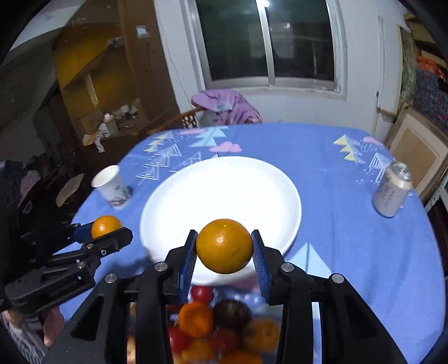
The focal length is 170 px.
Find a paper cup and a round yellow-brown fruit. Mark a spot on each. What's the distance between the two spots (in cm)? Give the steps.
Paper cup: pixel (108, 181), depth ~ 29.3 cm
Round yellow-brown fruit: pixel (224, 248), depth ~ 9.9 cm
Gap in the image plane ~ 24.3 cm
Depth gap = 29.3 - 9.9 = 19.4 cm
Straight-line distance = sqrt(gap in the image plane**2 + depth gap**2) = sqrt(24.3**2 + 19.4**2) = 31.1 cm
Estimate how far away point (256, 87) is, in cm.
115.7
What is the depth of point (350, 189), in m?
0.279
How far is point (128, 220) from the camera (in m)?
0.316
